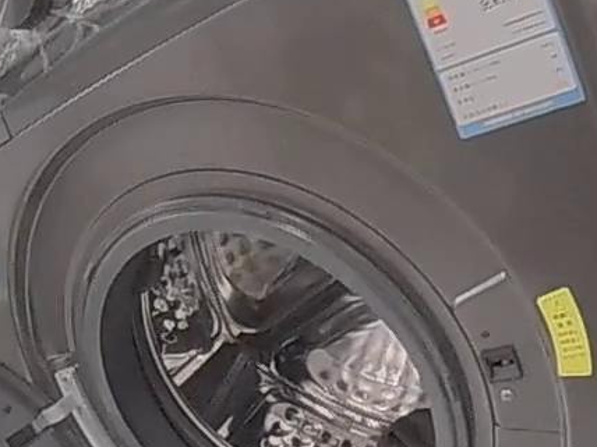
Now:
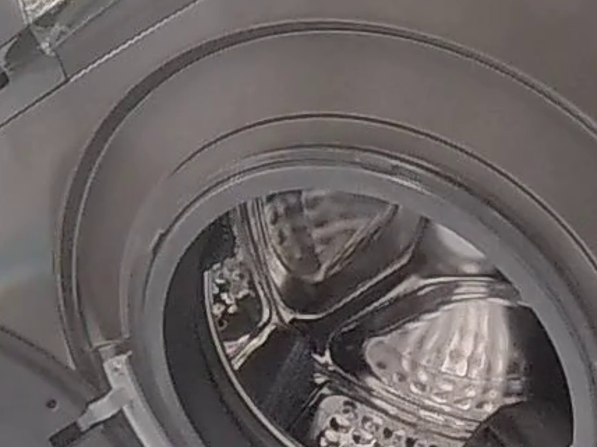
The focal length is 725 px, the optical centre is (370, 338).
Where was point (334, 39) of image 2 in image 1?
[215, 109]
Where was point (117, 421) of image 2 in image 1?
[67, 424]
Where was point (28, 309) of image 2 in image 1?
out of view
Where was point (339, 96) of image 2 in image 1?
[224, 155]
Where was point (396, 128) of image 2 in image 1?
[270, 181]
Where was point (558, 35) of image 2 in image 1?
[386, 105]
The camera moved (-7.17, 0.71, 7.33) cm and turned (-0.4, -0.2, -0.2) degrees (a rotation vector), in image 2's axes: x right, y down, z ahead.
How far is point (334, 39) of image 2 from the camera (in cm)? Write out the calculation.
In image 1: (215, 109)
Lens distortion: too large to triangulate
Depth ≈ 33.9 cm
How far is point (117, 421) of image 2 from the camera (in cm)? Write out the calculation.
In image 1: (67, 424)
Lens distortion: too large to triangulate
Depth ≈ 54.0 cm
